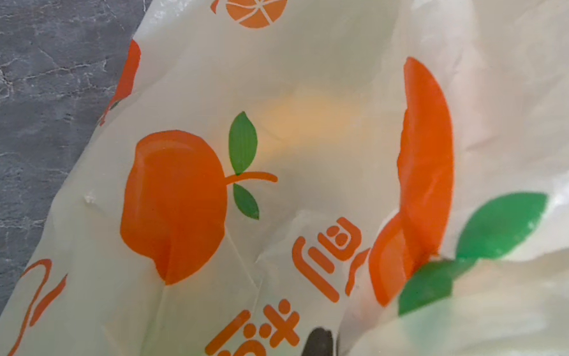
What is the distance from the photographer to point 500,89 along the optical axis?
6.6 cm

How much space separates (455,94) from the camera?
0.07 meters

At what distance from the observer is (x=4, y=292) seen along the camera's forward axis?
213 millimetres

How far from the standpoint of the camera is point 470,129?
6.7 cm

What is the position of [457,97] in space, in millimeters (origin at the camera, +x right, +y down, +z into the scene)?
(30, -13, 70)

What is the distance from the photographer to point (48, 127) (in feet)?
0.74

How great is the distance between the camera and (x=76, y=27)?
9.26 inches

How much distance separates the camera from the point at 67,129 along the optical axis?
0.745ft

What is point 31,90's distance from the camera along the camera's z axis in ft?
0.75

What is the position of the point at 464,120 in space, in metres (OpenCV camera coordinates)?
(0.030, -0.009, 0.068)

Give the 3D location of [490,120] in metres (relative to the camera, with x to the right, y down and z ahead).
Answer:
(0.034, -0.009, 0.066)

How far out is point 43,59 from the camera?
230 mm
